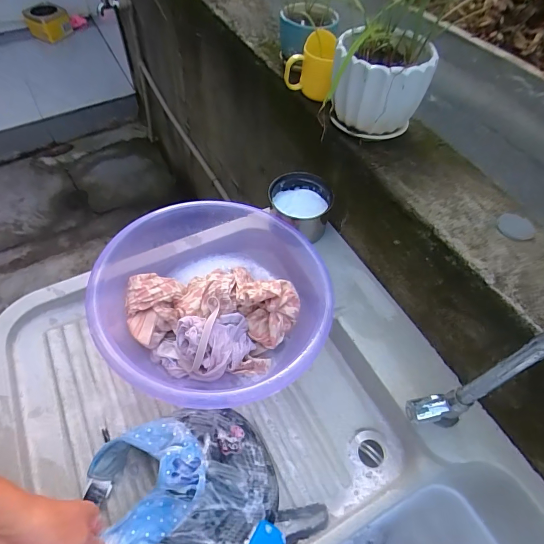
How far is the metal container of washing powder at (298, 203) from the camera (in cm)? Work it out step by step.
Edge pixels: (270, 183), (325, 228)
Actual span ≈ 11.9 cm
Span in pixels = √((325 - 270)² + (228 - 183)²) = 71 px
Focal length ≈ 370 px
Depth = focal length × actual span / span in pixels = 370 × 11.9 / 71 = 62.0 cm
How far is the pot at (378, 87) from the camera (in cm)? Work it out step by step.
Edge pixels: (363, 26), (363, 137)
Actual span ≈ 15.5 cm
Span in pixels = 137 - 26 = 111 px
Depth = focal length × actual span / span in pixels = 370 × 15.5 / 111 = 51.7 cm
